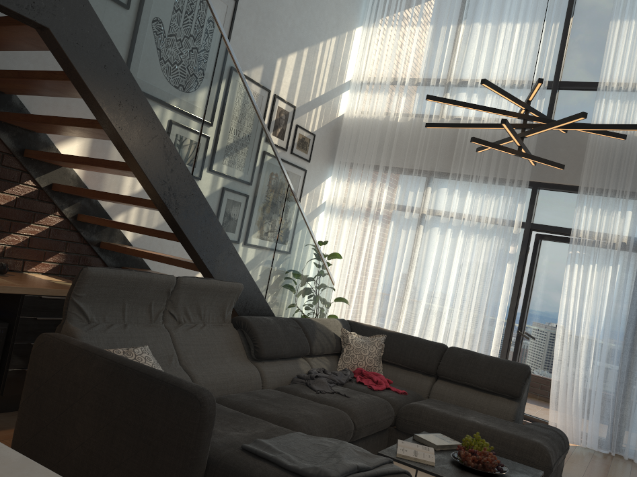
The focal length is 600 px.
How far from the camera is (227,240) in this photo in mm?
3950

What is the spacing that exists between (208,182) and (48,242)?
132 cm

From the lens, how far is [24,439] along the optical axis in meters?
2.70

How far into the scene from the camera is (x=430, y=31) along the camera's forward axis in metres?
6.94

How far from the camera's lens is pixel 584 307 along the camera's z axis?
575cm

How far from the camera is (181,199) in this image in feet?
11.6

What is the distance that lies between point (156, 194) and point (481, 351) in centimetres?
404

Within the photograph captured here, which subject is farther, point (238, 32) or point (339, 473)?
point (238, 32)

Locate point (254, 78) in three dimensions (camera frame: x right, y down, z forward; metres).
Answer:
(-0.62, -1.57, 5.82)

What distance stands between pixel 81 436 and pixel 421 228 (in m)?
4.83

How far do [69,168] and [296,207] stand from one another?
1671mm

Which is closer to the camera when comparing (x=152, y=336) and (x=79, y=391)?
(x=79, y=391)

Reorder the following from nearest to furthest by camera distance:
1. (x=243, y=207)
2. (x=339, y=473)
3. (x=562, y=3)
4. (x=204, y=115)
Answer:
1. (x=339, y=473)
2. (x=204, y=115)
3. (x=243, y=207)
4. (x=562, y=3)

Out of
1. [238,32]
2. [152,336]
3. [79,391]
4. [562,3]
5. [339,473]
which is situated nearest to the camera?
[339,473]

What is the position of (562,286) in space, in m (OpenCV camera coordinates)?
(2.38, 0.47, 5.81)

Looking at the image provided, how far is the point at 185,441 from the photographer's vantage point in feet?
7.43

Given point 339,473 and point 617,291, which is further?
point 617,291

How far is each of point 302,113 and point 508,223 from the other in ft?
8.25

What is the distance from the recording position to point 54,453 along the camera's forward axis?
2591 millimetres

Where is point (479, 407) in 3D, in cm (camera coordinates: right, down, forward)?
(118, 124, 438)

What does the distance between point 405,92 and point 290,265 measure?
3089mm

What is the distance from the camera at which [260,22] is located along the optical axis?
18.9ft

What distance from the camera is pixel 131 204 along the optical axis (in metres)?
3.74
